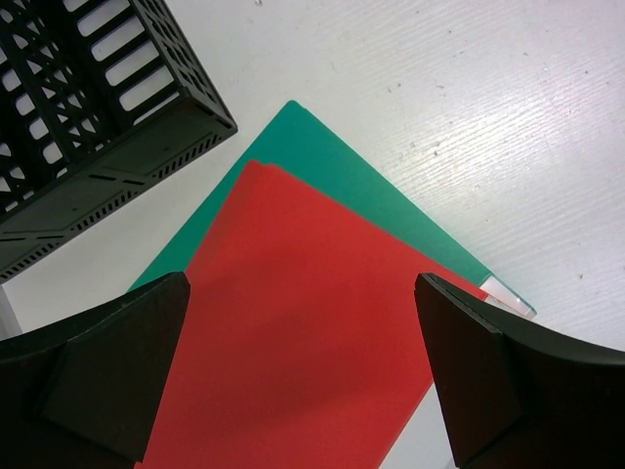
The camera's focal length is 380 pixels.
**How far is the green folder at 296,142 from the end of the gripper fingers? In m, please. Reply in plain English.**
Right now, the green folder at 296,142 is 0.174 metres from the gripper tips.

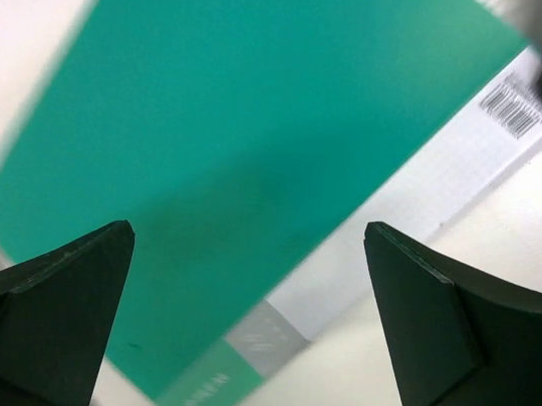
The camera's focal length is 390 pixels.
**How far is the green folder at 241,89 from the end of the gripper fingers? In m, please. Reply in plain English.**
Right now, the green folder is 0.103 metres from the gripper tips.

